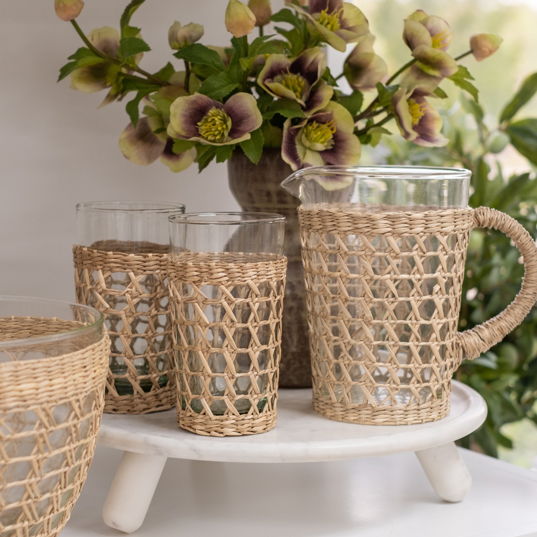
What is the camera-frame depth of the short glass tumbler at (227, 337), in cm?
99.5
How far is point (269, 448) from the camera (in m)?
1.015
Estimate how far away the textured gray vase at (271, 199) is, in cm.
111.7
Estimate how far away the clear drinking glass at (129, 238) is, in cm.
105.5
